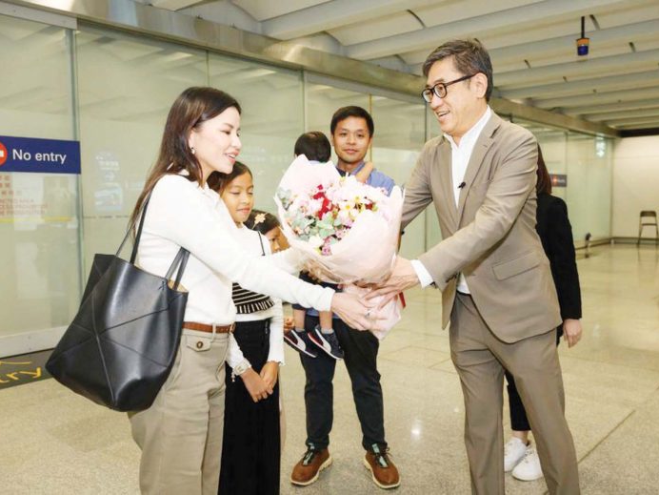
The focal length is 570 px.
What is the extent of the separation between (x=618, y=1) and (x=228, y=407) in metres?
5.41

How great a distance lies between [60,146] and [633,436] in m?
5.03

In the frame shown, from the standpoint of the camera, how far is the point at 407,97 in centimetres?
922

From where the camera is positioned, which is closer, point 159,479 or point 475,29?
point 159,479

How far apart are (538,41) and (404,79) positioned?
6.47 ft

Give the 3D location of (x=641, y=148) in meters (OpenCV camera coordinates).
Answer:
(9.03, -2.87, 16.44)

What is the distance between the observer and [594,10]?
18.5ft

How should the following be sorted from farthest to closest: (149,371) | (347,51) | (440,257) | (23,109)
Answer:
(347,51) → (23,109) → (440,257) → (149,371)

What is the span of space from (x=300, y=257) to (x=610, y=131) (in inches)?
651

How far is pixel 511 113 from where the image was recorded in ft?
36.4

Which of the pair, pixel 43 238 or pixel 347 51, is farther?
pixel 347 51

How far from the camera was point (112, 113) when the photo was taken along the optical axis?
5597 millimetres

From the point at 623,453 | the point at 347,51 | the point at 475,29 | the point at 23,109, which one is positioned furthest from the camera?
the point at 347,51

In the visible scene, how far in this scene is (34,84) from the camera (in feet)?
16.7

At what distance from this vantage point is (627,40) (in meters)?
6.82

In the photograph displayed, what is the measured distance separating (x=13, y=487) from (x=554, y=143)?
13.4 metres

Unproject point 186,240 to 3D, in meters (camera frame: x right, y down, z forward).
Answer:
(-0.37, -0.02, 1.48)

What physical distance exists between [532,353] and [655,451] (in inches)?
62.0

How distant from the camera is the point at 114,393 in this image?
1.43 metres

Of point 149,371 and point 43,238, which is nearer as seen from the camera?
point 149,371

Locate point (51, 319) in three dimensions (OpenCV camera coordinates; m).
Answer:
(-2.64, 0.69, 5.41)

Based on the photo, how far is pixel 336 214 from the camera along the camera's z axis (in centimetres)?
165

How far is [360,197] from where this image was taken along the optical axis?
5.55 feet
